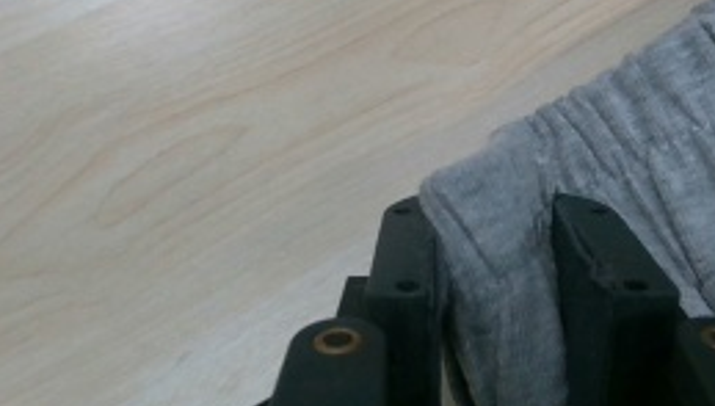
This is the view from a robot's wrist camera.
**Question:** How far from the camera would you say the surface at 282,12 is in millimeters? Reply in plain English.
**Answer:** The camera is 154 millimeters from the surface at 282,12.

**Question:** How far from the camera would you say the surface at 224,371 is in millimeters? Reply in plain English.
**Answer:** The camera is 125 millimeters from the surface at 224,371.

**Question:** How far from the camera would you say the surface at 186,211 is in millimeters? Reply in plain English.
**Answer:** The camera is 137 millimeters from the surface at 186,211.

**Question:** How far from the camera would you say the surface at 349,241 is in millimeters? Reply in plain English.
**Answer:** The camera is 132 millimeters from the surface at 349,241.

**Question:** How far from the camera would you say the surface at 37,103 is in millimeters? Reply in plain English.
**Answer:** The camera is 151 millimeters from the surface at 37,103.

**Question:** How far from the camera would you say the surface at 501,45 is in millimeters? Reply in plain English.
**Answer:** The camera is 145 millimeters from the surface at 501,45.

